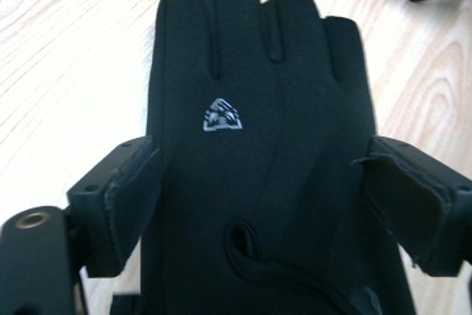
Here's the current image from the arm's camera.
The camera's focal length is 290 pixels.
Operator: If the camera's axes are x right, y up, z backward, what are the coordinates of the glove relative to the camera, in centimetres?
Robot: 0.7, -0.2, -12.3
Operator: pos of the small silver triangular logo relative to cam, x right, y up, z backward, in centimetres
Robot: -0.8, 1.9, -13.2
